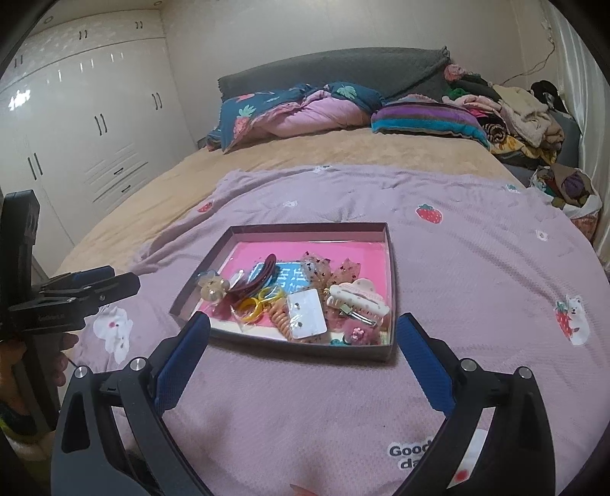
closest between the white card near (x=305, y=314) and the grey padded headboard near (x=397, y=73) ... the white card
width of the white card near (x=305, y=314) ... 39 mm
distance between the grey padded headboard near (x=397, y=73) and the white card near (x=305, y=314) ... 2033 mm
